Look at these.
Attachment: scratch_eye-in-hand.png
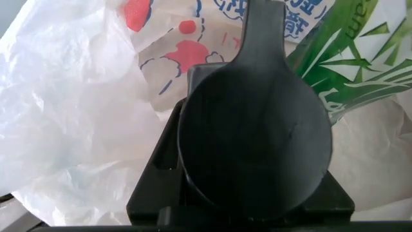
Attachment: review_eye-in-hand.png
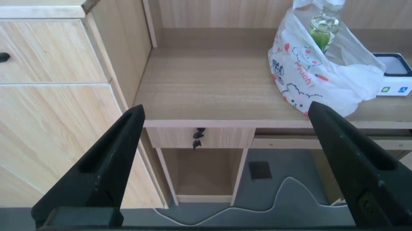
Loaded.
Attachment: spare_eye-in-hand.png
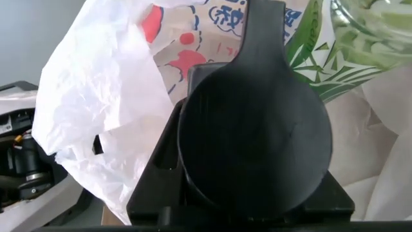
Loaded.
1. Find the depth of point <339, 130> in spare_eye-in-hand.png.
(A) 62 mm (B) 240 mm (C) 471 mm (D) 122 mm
(B) 240 mm
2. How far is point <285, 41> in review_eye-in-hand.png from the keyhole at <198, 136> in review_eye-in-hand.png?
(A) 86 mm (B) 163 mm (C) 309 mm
(C) 309 mm
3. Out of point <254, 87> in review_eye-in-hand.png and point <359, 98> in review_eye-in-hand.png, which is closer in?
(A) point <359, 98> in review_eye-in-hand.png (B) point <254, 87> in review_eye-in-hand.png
(A) point <359, 98> in review_eye-in-hand.png
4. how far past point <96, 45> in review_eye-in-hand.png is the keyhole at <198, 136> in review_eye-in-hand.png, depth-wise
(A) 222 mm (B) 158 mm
(B) 158 mm
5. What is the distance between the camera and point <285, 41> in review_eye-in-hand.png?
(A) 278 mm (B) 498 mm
(B) 498 mm
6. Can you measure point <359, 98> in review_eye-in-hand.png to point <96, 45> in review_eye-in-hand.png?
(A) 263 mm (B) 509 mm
(B) 509 mm
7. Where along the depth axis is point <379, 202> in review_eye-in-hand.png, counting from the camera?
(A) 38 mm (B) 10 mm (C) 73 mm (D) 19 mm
(C) 73 mm
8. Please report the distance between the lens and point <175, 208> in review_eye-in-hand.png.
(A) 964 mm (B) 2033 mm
(A) 964 mm
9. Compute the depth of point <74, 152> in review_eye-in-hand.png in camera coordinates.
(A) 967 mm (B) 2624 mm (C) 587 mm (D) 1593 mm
(C) 587 mm
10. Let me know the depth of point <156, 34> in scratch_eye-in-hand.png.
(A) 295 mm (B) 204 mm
(B) 204 mm
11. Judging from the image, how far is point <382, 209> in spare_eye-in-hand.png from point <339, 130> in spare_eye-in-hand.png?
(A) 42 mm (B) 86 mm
(B) 86 mm
